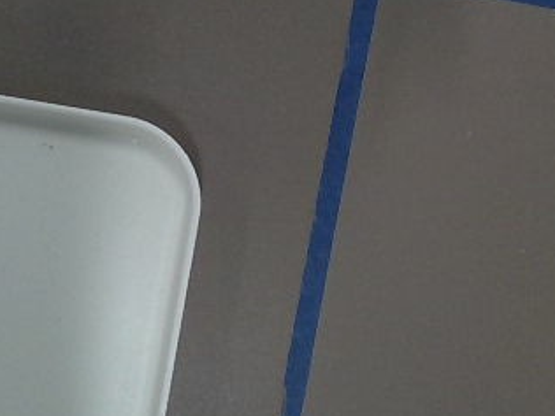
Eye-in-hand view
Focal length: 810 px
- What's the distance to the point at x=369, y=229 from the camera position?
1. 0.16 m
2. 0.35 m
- 2
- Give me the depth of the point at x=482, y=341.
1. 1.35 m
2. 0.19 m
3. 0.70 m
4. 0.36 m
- 4
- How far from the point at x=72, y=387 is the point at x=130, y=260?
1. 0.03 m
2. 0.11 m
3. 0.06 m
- 3
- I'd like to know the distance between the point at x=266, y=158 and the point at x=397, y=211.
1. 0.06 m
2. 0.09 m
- 1
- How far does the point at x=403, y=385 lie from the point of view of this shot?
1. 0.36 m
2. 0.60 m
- 1
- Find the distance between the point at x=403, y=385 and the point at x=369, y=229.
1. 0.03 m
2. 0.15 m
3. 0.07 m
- 3
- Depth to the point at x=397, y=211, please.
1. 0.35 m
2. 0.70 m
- 1
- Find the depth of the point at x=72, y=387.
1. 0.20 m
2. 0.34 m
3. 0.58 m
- 2
